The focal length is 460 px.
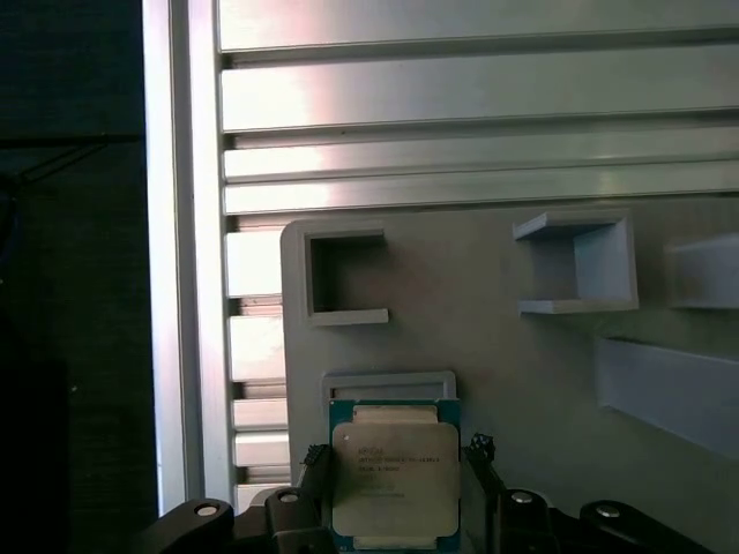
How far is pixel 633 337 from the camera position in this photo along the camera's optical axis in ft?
0.682

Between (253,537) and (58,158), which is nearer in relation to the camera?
(253,537)

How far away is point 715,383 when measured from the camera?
5.37 inches

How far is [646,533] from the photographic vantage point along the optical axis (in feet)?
0.312

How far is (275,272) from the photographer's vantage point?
0.218 m

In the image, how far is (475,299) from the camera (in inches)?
8.23

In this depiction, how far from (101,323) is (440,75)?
1097mm

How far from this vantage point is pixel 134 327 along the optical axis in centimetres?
106.6

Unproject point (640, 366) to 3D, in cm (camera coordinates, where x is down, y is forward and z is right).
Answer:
(3.2, 17.6, 10.6)

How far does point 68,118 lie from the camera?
108.9cm

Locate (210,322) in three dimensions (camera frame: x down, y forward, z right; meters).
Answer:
(0.019, 0.218, -0.075)

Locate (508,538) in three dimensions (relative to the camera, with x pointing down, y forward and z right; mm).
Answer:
(53, 94, 29)

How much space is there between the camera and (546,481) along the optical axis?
0.677 feet

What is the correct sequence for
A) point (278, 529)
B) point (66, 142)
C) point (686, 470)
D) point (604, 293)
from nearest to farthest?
point (278, 529), point (604, 293), point (686, 470), point (66, 142)

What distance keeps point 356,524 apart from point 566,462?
108mm

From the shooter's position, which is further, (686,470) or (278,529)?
(686,470)

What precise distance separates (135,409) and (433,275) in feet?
3.490

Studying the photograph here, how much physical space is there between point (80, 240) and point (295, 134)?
107.6 cm

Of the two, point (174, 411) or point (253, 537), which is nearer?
point (253, 537)

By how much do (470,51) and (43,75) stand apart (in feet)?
4.164

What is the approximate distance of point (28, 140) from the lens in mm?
858

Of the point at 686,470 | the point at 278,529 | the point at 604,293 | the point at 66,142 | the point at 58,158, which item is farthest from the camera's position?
the point at 58,158

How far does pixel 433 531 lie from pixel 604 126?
195 millimetres
